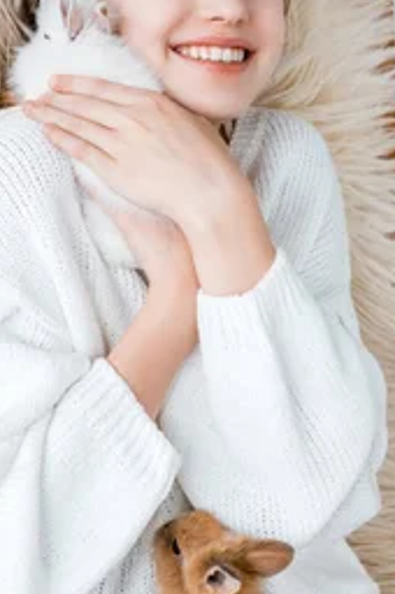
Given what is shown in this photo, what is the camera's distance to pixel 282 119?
159 cm

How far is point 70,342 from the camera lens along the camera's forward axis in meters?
1.38

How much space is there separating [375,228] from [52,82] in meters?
0.39

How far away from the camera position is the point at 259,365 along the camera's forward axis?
1355mm

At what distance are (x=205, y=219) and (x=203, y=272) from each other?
0.04 metres

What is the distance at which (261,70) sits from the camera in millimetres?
1482

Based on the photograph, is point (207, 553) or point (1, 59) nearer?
point (207, 553)

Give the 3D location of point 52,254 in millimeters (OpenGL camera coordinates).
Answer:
(-102, 30, -1384)

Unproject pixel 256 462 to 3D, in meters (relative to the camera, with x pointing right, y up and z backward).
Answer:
(0.04, -0.12, -1.40)

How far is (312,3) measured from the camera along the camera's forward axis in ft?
5.50

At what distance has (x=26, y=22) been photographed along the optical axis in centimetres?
155

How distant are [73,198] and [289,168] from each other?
0.70 feet

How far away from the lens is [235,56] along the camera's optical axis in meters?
1.46

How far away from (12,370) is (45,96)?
22cm

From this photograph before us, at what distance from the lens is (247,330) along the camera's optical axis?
4.45 ft

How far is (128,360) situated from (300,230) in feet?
0.81

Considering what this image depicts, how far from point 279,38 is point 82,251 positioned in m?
0.23

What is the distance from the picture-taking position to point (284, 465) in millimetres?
1385

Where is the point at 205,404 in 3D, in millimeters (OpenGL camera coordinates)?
(6, -78, -1424)
